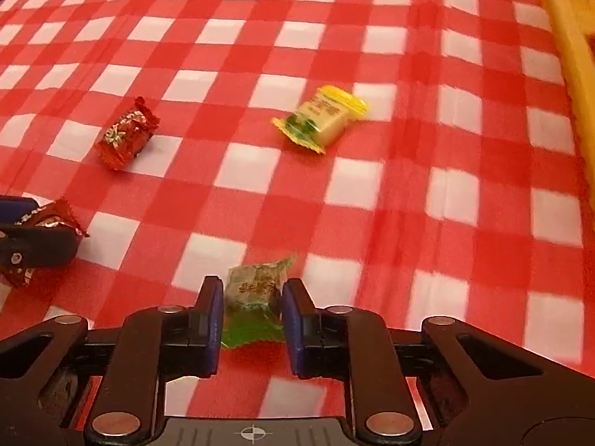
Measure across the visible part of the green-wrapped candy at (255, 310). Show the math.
Physical size ≈ 2.6 cm
Edge pixels: (254, 342), (259, 263)
Apparent size = √((259 - 254)² + (342 - 263)²) = 79 px
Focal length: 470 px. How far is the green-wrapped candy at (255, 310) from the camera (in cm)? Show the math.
Depth = focal length × physical size / apparent size = 470 × 2.6 / 79 = 15.5 cm
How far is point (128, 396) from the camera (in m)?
0.06
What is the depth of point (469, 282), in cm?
17.9
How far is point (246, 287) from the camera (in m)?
0.14
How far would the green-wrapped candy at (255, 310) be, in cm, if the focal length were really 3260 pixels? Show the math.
Depth = focal length × physical size / apparent size = 3260 × 2.6 / 79 = 107.3 cm
